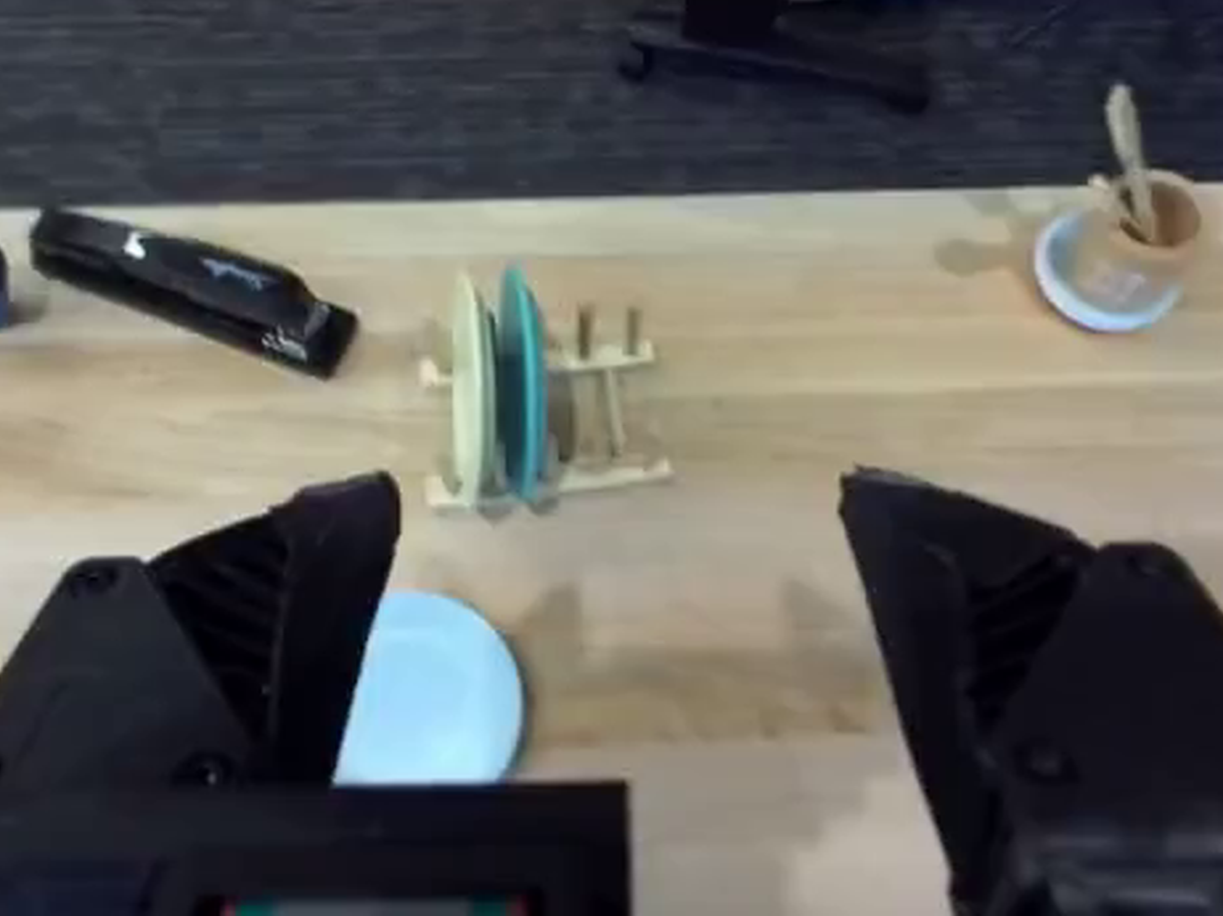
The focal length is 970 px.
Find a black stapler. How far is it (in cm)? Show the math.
Position in the image: (226, 295)
Endpoints: (36, 226), (351, 341)
Size in the image = √((351 - 36)² + (341 - 226)²) = 335 px
Actual size ≈ 17.7 cm
Distance from the camera = focal length · actual size / size in the image = 970 · 17.7 / 335 = 51.3 cm
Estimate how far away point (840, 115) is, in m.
1.66
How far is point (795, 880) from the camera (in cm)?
45.1
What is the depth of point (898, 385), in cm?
54.4
